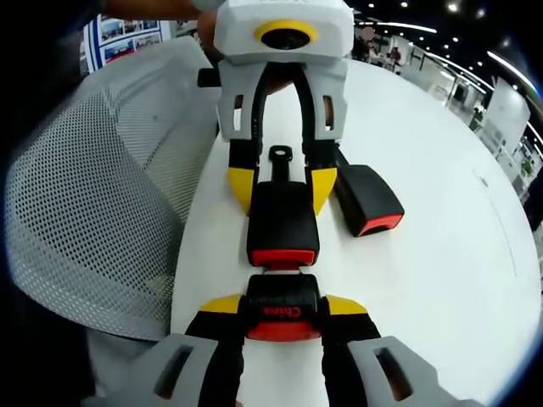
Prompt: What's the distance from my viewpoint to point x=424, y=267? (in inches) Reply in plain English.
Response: 5.2 inches, roughly.

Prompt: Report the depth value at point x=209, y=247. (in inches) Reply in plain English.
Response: Roughly 6.0 inches.

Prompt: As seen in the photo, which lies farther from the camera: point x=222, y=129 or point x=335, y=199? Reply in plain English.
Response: Farther: point x=335, y=199

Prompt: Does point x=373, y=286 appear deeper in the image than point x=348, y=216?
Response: No.

